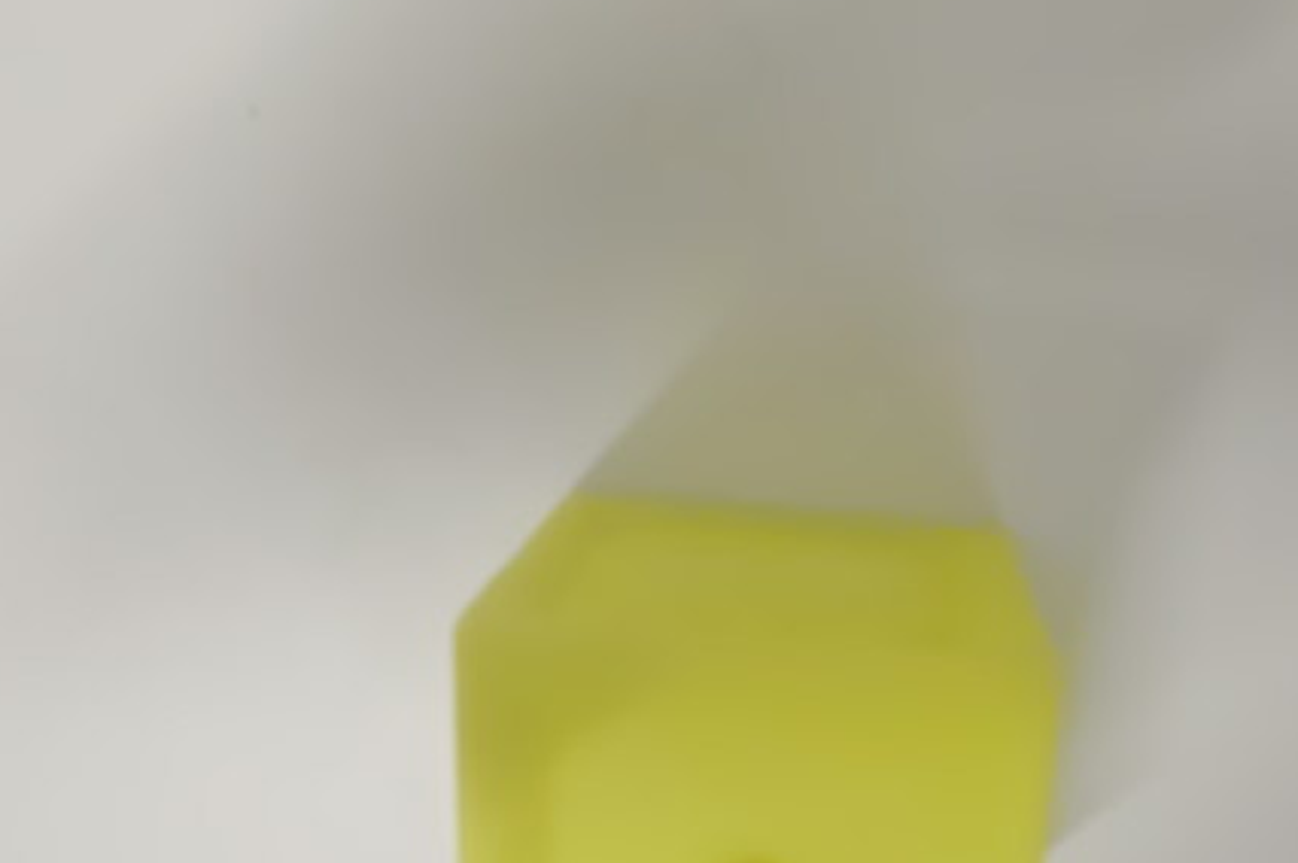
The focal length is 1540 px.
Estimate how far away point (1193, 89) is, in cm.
17.0
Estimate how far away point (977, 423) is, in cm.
18.1
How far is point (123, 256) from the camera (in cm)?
17.5
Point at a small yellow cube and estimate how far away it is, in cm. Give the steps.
Location: (761, 730)
Edge pixels: (463, 820), (1040, 851)
Span in the image = sqrt((1040 - 463)**2 + (851 - 820)**2) = 578 px
Actual span ~ 5.2 cm
Depth = focal length * actual span / span in the image = 1540 * 5.2 / 578 = 13.9 cm
